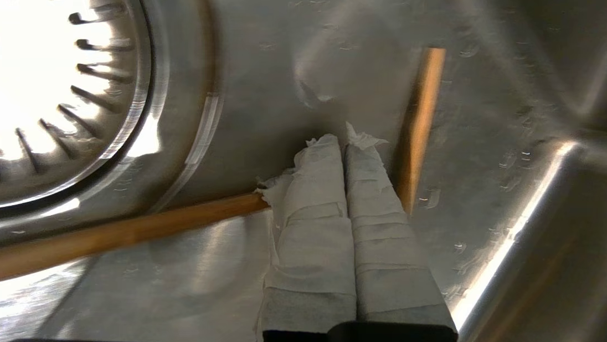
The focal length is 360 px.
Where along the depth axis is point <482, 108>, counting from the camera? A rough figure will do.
17 centimeters
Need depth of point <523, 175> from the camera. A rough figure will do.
20 centimeters
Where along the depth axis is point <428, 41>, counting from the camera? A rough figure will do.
15 centimeters
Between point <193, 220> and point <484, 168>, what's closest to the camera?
point <193, 220>
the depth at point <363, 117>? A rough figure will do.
15 centimeters
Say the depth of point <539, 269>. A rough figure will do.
20 centimeters
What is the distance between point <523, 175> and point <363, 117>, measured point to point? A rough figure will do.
12 centimeters
